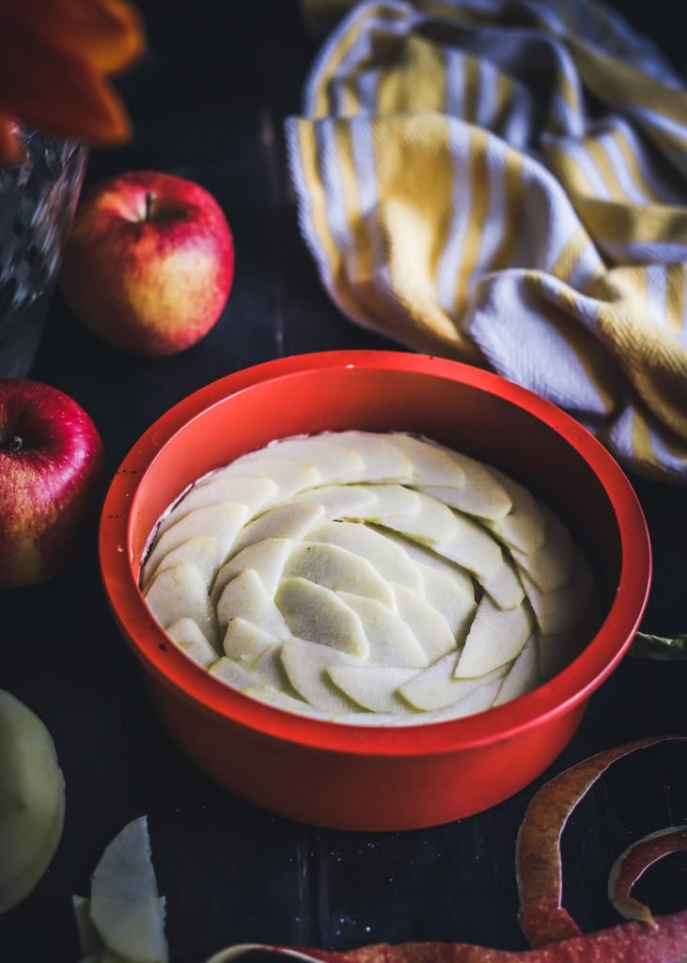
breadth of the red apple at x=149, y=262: 7.3 cm.
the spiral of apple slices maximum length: 16.7 cm.
